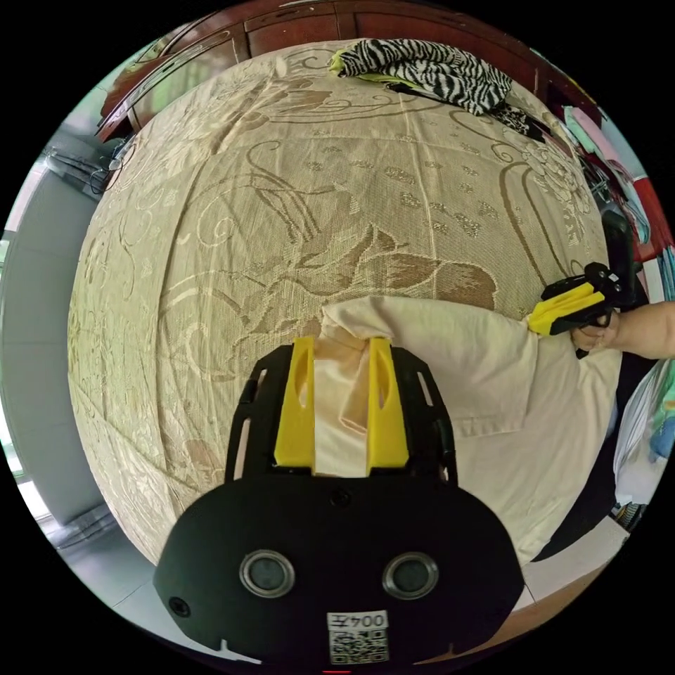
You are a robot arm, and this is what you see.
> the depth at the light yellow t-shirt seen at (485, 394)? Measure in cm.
33.4 centimetres
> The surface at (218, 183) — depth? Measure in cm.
39.2 centimetres
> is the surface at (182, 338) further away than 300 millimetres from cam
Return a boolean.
true
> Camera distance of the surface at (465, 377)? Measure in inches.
13.3 inches
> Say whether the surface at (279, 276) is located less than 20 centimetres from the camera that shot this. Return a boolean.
false
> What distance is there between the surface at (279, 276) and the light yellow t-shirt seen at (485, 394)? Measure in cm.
49.0 centimetres
